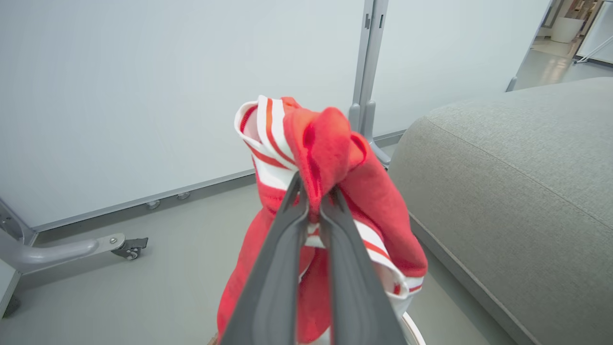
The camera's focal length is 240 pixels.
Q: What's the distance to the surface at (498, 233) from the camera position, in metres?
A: 0.375
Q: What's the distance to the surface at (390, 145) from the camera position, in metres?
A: 0.981
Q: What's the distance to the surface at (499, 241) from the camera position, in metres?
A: 0.376
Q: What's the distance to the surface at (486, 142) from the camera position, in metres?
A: 0.413
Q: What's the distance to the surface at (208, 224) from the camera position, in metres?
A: 0.667
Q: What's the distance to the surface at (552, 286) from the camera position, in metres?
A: 0.314
